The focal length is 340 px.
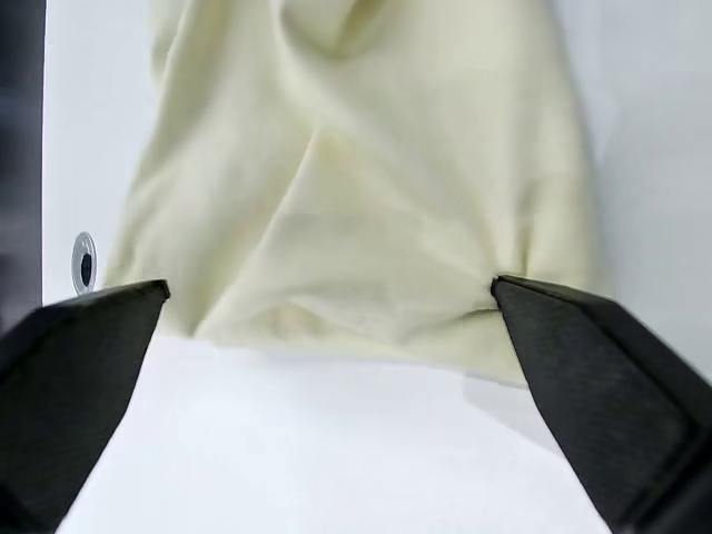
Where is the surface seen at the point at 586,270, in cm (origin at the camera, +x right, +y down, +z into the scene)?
(6.3, -0.3, 9.2)

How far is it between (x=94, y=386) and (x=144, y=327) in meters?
0.022

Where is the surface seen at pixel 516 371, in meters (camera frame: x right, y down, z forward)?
(0.049, 0.027, 0.104)

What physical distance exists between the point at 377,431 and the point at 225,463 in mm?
114

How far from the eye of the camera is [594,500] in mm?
60

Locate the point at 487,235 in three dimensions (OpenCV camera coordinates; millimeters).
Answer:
(37, -13, 95)

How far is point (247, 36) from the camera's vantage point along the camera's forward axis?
131mm

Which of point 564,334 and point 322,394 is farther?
point 322,394

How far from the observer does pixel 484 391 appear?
11.1 cm

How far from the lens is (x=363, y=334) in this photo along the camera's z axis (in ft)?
0.369

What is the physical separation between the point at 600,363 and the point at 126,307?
102 millimetres

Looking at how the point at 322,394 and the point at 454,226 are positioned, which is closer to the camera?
the point at 454,226

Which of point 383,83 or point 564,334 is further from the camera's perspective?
point 383,83

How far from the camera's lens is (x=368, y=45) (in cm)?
10.3

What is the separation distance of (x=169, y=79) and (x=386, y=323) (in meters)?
0.137

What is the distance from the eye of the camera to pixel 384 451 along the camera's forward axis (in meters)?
0.135

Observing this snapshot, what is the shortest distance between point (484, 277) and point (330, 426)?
9.8 cm

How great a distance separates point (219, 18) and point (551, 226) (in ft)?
0.483

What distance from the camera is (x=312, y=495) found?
0.156 meters

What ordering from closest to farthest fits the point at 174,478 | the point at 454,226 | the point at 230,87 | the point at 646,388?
the point at 646,388
the point at 454,226
the point at 230,87
the point at 174,478

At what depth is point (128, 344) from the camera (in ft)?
0.276

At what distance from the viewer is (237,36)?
133mm

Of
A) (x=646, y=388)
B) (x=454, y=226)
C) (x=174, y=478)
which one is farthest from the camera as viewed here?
(x=174, y=478)
